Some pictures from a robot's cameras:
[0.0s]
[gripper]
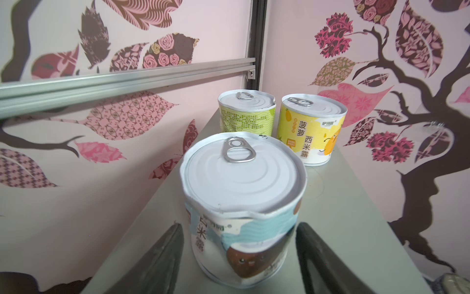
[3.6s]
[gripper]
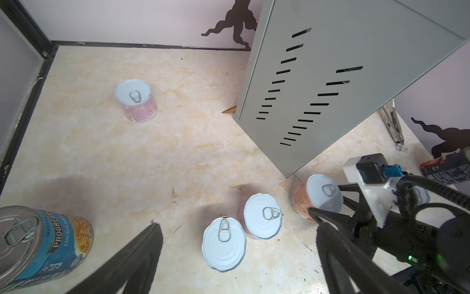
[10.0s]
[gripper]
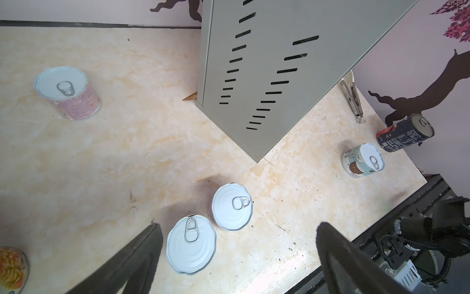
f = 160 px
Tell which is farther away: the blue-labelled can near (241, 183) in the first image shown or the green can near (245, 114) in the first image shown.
green can

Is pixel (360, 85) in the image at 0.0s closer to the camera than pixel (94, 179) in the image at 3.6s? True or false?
false

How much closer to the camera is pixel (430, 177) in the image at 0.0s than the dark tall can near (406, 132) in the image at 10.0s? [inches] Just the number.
3.9

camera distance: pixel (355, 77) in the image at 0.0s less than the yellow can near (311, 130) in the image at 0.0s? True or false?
false

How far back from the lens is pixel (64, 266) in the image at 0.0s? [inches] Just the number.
11.8

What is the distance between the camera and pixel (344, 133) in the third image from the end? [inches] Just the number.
18.0

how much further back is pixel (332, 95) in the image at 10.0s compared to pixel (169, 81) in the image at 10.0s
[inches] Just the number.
6.3

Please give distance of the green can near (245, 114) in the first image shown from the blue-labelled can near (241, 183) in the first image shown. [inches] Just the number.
4.1

